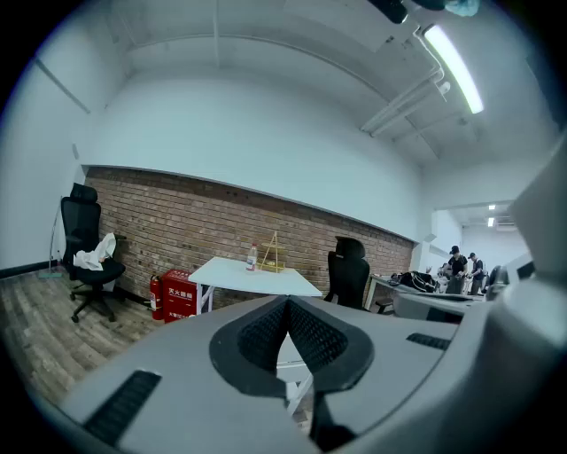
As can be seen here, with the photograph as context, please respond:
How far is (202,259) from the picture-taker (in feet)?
3.718

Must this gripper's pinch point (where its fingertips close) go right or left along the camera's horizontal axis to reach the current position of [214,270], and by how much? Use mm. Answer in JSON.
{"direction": "left", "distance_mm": 483}

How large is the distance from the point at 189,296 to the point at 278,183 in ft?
4.186

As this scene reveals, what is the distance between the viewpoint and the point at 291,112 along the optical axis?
1227mm

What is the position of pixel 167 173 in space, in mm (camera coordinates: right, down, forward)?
(-1110, -526, 972)

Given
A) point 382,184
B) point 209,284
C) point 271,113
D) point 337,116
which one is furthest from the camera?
point 382,184

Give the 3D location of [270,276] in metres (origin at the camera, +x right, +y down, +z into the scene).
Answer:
(-0.113, 0.358, 0.980)

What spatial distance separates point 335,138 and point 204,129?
1.431m

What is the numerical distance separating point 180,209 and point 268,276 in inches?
40.78

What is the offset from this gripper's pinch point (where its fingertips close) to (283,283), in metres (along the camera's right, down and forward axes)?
(-0.019, 0.317, 0.766)

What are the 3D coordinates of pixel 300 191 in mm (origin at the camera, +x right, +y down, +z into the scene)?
(146, -356, 1256)

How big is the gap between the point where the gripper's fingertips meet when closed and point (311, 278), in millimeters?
1431

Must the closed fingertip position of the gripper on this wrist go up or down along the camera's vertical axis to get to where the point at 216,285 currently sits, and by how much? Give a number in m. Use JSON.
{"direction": "down", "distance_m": 0.243}

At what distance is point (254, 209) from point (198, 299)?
2.902 feet

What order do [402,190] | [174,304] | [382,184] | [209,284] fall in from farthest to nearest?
1. [402,190]
2. [382,184]
3. [174,304]
4. [209,284]

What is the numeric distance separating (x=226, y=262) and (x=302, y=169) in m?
1.121

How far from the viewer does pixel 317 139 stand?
1.308m

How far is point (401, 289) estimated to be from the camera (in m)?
1.209

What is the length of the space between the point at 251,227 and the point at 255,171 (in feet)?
1.713

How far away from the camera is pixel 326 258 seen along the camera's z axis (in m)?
1.474

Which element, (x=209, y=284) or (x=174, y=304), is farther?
(x=174, y=304)

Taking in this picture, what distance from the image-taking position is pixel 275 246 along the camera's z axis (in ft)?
3.662

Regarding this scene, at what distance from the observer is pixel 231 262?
1.123 meters

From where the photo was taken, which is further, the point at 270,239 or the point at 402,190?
the point at 402,190

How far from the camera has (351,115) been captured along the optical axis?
146.0cm

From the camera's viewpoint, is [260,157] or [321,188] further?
[321,188]

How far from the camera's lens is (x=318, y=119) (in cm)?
131.7
